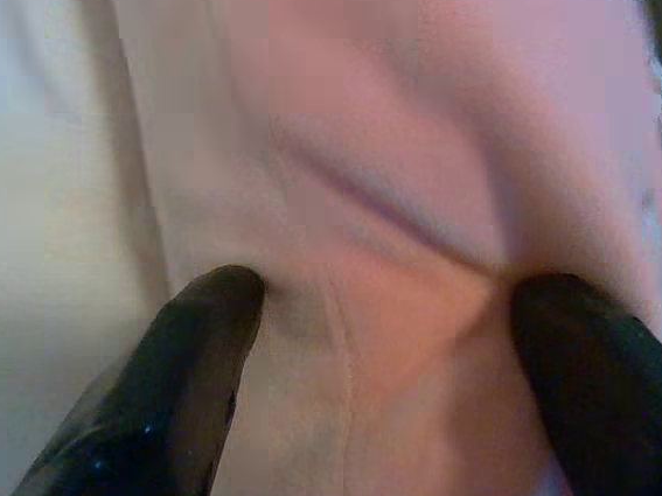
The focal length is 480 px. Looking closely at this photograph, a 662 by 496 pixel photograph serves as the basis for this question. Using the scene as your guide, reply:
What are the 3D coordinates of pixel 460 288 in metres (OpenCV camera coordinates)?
(0.025, 0.008, 0.091)

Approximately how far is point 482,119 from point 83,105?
0.446 ft

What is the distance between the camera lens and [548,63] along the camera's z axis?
0.262 ft

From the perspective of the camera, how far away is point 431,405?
0.09 m

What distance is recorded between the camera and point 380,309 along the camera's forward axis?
93mm

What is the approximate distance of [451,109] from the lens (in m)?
0.08

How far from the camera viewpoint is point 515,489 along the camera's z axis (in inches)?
3.26

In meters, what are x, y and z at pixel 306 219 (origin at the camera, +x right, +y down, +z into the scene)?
(-0.005, -0.005, 0.094)

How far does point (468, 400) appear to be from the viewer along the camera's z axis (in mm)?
90

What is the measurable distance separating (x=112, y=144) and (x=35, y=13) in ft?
0.18

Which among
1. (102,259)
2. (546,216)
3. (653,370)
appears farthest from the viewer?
(102,259)

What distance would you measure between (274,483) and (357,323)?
0.126ft

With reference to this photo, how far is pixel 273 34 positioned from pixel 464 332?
0.07m

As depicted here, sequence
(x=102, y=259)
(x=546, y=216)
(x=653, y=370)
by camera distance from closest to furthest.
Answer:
(x=653, y=370), (x=546, y=216), (x=102, y=259)

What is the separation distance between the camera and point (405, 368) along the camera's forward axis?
0.308 ft

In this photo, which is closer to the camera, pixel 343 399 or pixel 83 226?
pixel 343 399

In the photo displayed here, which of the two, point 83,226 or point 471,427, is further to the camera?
point 83,226

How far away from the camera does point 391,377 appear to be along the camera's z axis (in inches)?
3.72

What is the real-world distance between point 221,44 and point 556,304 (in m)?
0.08

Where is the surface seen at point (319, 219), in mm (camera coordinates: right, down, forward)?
(-2, -5, 93)

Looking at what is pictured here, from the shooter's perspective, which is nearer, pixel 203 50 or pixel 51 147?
pixel 203 50

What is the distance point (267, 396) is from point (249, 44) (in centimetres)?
7.0

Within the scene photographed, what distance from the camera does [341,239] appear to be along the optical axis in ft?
0.30
